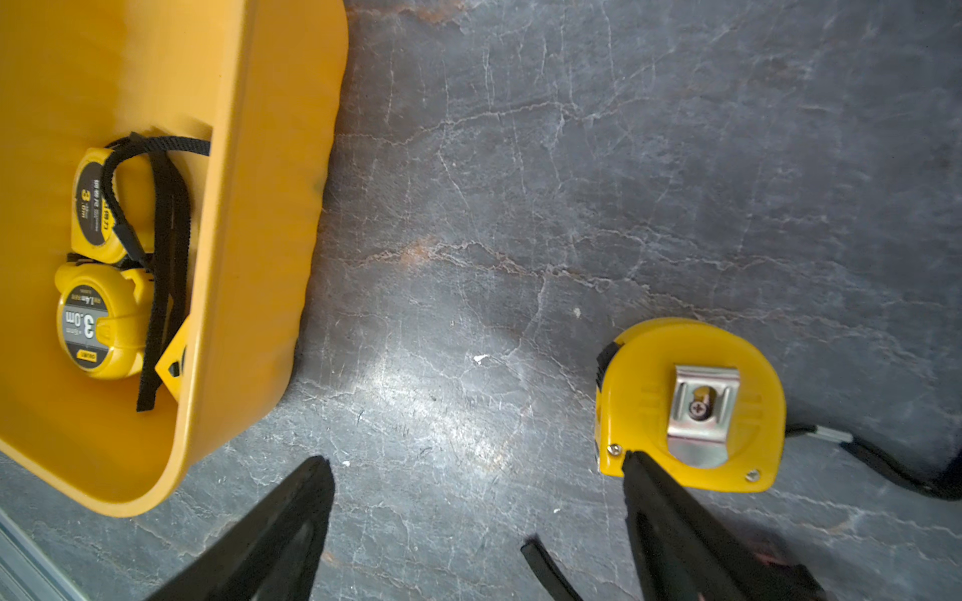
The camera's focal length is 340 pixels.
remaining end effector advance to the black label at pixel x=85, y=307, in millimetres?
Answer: 88 millimetres
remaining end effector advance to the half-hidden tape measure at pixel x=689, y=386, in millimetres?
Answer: 25 millimetres
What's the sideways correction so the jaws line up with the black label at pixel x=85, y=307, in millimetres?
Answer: 203 millimetres to the left
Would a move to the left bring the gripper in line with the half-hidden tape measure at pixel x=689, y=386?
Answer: No
